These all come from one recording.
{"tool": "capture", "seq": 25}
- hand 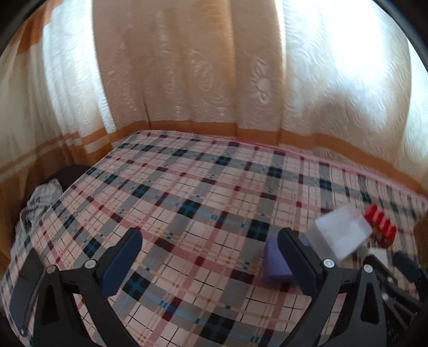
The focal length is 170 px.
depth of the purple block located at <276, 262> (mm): 113
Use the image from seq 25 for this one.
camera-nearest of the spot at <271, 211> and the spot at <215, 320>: spot at <215, 320>
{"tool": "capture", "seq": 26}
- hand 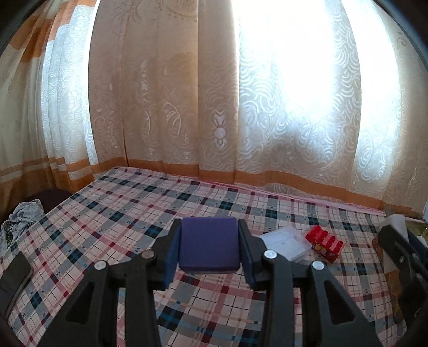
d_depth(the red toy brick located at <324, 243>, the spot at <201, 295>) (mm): 35
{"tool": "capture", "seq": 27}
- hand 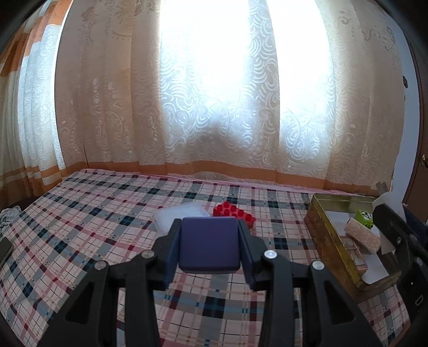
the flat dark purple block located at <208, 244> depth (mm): 98
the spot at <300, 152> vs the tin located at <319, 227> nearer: tin located at <319, 227>
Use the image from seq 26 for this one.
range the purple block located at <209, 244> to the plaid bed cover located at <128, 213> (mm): 218
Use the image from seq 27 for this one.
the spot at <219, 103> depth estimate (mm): 346
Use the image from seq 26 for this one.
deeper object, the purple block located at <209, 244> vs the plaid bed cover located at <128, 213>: plaid bed cover
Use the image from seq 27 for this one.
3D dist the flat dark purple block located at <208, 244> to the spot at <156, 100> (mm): 332
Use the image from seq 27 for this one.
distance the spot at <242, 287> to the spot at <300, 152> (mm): 311
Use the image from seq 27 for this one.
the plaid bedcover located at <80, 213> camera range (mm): 247
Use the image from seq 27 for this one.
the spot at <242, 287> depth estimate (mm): 154
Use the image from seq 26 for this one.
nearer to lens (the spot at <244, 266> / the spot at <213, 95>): spot at <244, 266>
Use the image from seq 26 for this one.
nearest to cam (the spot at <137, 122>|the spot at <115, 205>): spot at <115, 205>
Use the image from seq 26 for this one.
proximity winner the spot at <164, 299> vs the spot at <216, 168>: spot at <164, 299>
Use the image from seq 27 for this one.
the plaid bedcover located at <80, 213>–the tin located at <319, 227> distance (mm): 427
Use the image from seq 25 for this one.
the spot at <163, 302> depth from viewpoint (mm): 110
